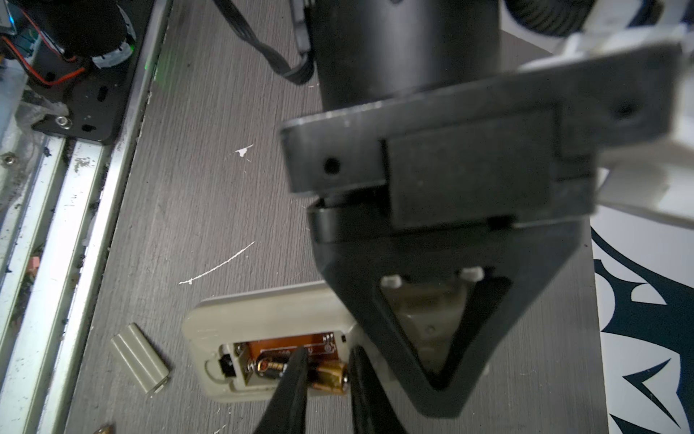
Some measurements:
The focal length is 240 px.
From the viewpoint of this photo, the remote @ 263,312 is 4.1 in away.
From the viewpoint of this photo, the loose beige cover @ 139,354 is 8.7 in away.
